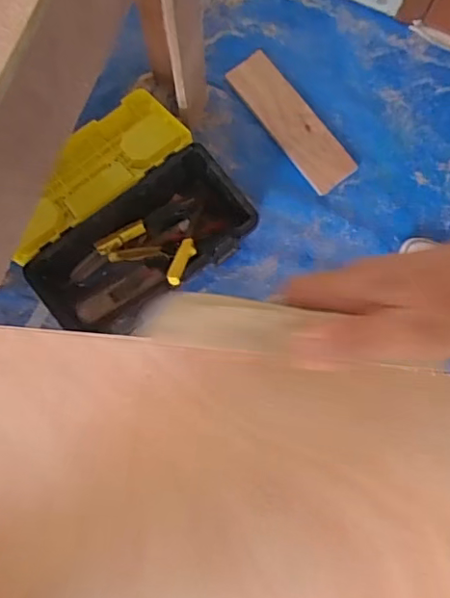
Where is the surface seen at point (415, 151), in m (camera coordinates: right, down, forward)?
(0.407, -0.314, 1.159)

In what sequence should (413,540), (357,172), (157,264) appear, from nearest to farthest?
(413,540) < (157,264) < (357,172)

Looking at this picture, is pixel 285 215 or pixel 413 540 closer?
pixel 413 540

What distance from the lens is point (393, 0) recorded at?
1.149m

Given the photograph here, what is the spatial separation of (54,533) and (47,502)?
0.059 ft

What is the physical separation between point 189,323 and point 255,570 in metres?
0.147

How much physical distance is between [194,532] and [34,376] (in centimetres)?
13.3

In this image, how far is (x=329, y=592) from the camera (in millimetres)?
314

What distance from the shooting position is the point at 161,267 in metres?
1.043

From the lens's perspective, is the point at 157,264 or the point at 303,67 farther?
the point at 303,67

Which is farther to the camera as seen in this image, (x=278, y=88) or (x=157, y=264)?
(x=278, y=88)

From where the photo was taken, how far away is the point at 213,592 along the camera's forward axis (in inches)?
12.54

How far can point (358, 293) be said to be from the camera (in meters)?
0.313

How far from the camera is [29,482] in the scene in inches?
13.07

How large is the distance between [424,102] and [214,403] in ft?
3.518

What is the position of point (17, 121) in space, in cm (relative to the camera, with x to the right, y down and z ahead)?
(-19.9, -17.0, 53.0)

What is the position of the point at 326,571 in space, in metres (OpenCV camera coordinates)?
(0.057, 0.154, 0.316)

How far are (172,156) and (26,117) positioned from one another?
480 mm

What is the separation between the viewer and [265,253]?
1109 millimetres

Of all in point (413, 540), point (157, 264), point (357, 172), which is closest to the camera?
point (413, 540)

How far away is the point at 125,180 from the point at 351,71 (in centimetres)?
53.9

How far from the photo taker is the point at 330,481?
325 mm

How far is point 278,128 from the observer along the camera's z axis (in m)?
1.154
